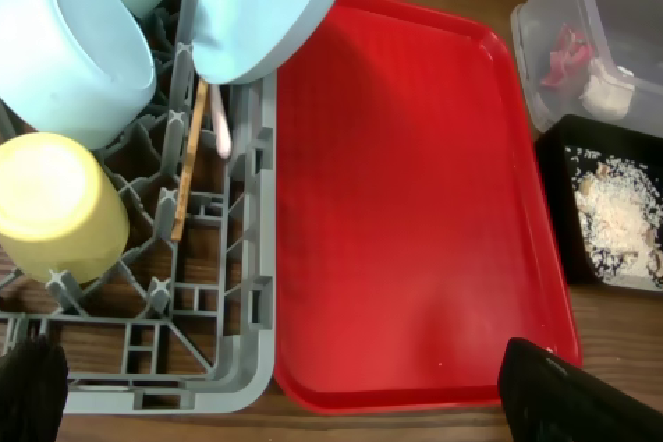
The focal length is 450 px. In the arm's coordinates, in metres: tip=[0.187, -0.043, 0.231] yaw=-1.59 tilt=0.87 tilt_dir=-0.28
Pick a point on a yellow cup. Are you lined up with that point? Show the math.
Yellow cup: pixel (52, 208)
Spot straight below the gripper: (178, 372)
Gap right in the image ~ -0.075 m
Gap up in the image ~ 0.071 m
Image right, in the arm's axes = (cos(yaw), sin(yaw)) = (cos(-1.59), sin(-1.59)) = (-0.019, -1.000)
Image up, in the arm's axes = (-sin(yaw), cos(yaw)) = (1.000, -0.019)
Move = gap right * image right + gap up * image up = -0.075 * (-0.019, -1.000) + 0.071 * (1.000, -0.019) = (0.072, 0.074) m
Goal = tip + move = (0.187, -0.043) + (0.072, 0.074) = (0.259, 0.031) m
Distance to move = sqrt(0.072**2 + 0.074**2) = 0.103 m
Lined up (within 0.02 m)? 0.103 >= 0.02, so no
